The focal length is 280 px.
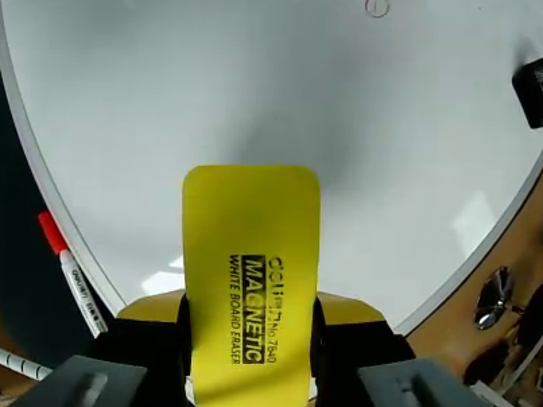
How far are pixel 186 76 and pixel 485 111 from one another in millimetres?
299

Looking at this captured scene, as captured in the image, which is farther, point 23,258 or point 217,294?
point 23,258

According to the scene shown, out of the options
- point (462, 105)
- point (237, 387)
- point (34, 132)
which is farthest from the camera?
point (462, 105)

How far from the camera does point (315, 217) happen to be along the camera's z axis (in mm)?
106

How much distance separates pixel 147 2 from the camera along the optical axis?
0.606 ft

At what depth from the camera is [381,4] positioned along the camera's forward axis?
20.9cm

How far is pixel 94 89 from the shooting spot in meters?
0.18

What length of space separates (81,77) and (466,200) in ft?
1.21

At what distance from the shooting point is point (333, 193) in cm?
21.2

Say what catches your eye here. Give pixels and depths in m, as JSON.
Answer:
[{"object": "yellow eraser", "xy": [249, 279], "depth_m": 0.100}, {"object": "marker", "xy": [70, 271], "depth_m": 0.189}, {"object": "red circles", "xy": [376, 4], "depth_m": 0.208}]

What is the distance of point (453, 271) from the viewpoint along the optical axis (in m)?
0.23

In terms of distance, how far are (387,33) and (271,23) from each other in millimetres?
109

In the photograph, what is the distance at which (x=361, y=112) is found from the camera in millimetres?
211

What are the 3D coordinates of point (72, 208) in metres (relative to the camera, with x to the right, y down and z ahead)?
(-0.160, 0.008, 0.189)

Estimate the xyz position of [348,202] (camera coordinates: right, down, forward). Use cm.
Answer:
(5.9, 0.0, 21.4)

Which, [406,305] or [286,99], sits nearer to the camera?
[286,99]

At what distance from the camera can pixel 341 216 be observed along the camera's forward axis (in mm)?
214

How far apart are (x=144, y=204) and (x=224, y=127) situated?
8.2 cm
